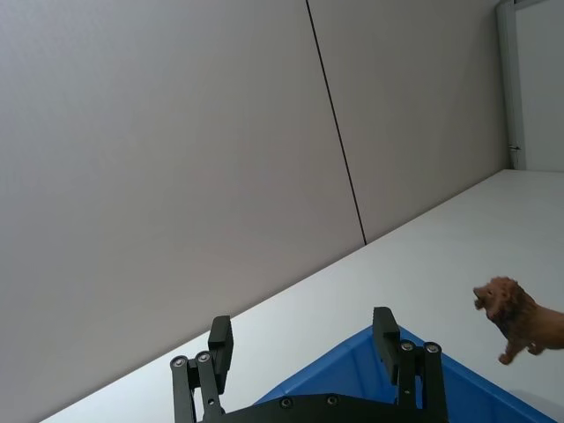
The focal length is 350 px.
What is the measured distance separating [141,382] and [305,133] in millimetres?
436

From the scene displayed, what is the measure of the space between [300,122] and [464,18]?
43.1 centimetres

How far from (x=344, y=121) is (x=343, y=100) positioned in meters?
0.036

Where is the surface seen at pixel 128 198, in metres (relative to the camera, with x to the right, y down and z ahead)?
(-0.209, -0.010, 0.467)

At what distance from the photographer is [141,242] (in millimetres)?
480

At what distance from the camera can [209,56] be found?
487mm

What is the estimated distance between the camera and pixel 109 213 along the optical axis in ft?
1.506

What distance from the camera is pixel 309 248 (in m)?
0.610

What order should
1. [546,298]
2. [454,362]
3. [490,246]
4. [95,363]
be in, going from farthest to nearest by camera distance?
[490,246], [95,363], [546,298], [454,362]

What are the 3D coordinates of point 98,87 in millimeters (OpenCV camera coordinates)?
(-232, -149, 432)

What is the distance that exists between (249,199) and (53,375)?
353 millimetres

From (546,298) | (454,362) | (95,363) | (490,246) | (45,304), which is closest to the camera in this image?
(454,362)

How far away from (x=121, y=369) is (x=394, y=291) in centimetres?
40.6

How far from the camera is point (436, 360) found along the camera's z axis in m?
0.148

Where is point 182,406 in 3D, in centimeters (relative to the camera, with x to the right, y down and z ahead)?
(-3.9, 7.7, 13.2)

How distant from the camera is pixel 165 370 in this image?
1.547 ft

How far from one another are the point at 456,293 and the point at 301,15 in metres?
0.469

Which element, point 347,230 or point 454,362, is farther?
point 347,230

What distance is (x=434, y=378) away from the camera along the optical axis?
14.3 centimetres

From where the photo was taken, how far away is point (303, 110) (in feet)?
1.854

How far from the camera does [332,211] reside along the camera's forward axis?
0.621 metres

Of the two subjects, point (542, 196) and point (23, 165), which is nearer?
point (23, 165)

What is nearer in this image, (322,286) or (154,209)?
(154,209)
